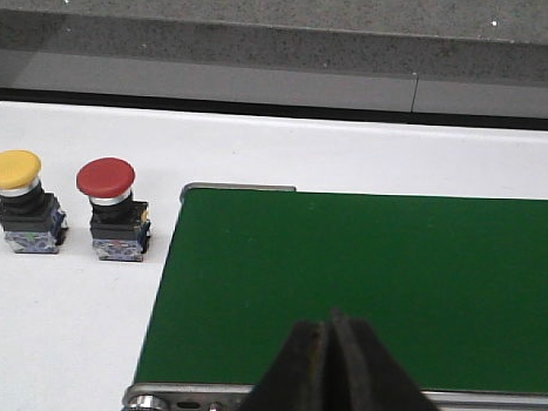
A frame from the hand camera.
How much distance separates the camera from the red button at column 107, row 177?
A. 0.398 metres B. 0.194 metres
A
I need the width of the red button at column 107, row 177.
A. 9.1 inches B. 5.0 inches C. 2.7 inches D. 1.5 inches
D
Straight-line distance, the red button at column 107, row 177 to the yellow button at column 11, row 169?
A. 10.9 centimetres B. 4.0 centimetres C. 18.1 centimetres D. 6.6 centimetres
D
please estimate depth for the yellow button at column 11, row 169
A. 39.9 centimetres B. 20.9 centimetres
A
